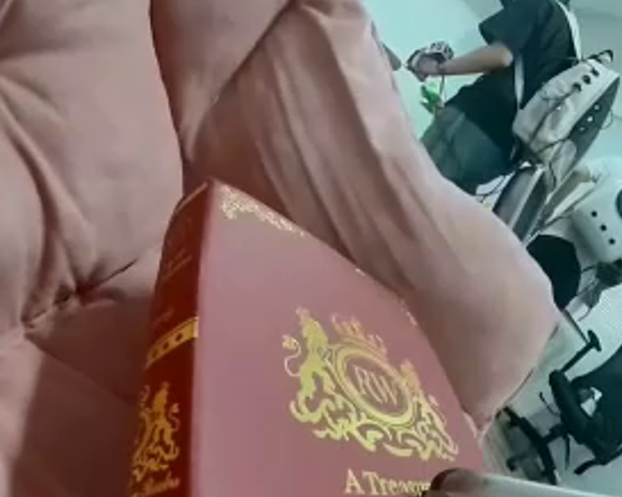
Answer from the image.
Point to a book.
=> <288, 443>
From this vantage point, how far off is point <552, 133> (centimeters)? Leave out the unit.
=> 96.3
